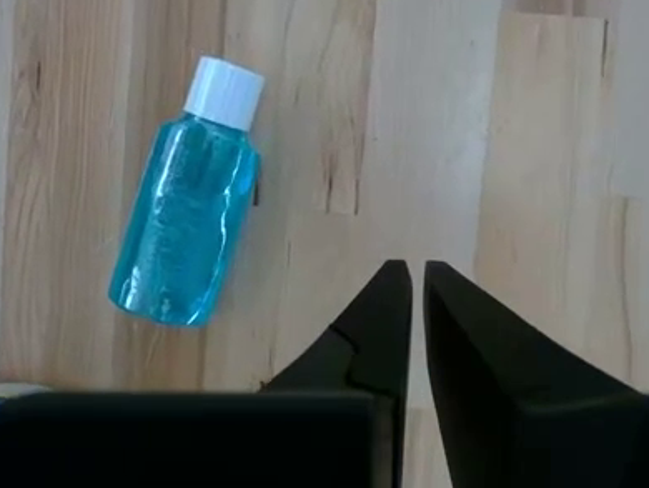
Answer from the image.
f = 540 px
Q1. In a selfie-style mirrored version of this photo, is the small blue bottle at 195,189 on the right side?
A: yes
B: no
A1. A

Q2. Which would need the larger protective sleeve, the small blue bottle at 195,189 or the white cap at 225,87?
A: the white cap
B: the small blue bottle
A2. B

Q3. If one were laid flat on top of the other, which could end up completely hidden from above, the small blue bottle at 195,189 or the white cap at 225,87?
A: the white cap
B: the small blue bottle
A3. A

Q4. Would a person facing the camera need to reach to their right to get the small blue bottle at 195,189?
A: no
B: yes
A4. B

